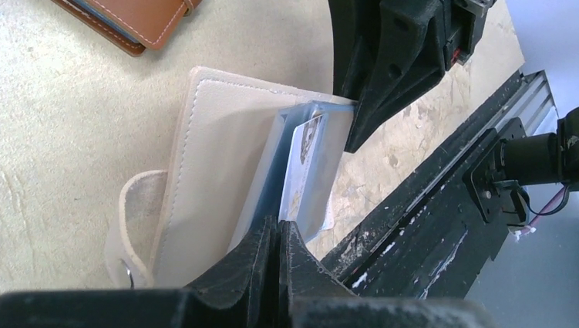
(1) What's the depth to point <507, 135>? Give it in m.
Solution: 0.464 m from the camera.
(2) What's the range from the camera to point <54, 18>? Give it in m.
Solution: Roughly 0.174 m from the viewpoint.
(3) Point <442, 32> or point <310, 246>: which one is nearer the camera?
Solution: Point <442, 32>, by the look of it.
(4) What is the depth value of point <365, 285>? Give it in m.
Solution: Around 0.272 m.
